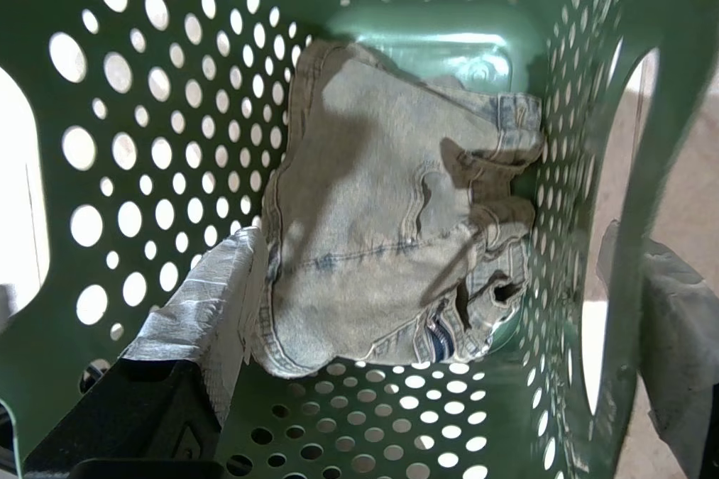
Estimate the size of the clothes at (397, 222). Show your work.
True size ≈ 23.2 cm
Edge pixels: (382, 364), (414, 78)
Size in pixels = √((414 - 382)² + (364 - 78)²) = 288 px
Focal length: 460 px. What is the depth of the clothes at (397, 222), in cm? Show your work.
Depth = focal length × true size / size in pixels = 460 × 23.2 / 288 = 37.1 cm
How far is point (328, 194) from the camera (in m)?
0.35
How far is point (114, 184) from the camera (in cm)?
19.4
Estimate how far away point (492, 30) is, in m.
0.38
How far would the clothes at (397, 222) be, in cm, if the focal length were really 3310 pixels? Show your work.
Depth = focal length × true size / size in pixels = 3310 × 23.2 / 288 = 266.6 cm
